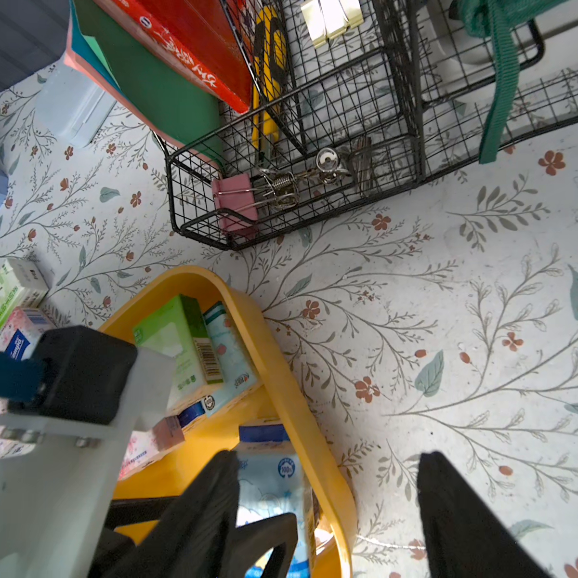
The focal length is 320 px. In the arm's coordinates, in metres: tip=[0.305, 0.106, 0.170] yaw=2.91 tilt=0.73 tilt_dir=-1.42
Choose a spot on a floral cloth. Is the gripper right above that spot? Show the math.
Floral cloth: pixel (549, 318)
Spot straight below the gripper: (403, 398)
Gap right in the image ~ 0.104 m
Gap up in the image ~ 0.054 m
Image right, in the arm's axes = (cos(yaw), sin(yaw)) = (cos(2.91), sin(2.91)) = (-0.973, 0.230)
Image up, in the arm's axes = (-sin(yaw), cos(yaw)) = (-0.230, -0.973)
Move = gap right * image right + gap up * image up = 0.104 * (-0.973, 0.230) + 0.054 * (-0.230, -0.973) = (-0.114, -0.029) m
Goal = tip + move = (0.305, 0.106) + (-0.114, -0.029) = (0.191, 0.077) m
Length of the move = sqrt((-0.114)**2 + (-0.029)**2) = 0.118 m
Lined up (within 0.02 m)? 0.118 >= 0.02, so no
